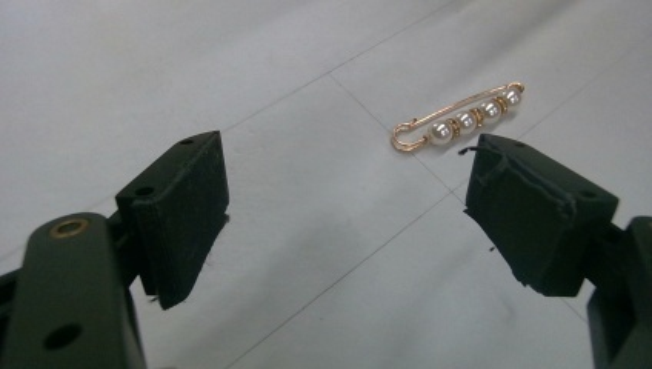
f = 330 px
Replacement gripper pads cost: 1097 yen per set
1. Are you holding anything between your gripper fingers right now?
No, nothing is being held.
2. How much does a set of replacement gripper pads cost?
1097 yen
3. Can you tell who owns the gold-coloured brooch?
No, I can't tell who owns it from this photo.
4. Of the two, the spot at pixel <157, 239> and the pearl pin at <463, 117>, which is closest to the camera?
the spot at pixel <157, 239>
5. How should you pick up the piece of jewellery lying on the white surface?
Grip it gently across its narrow width so the thin metal doesn't bend and the beads aren't scratched.
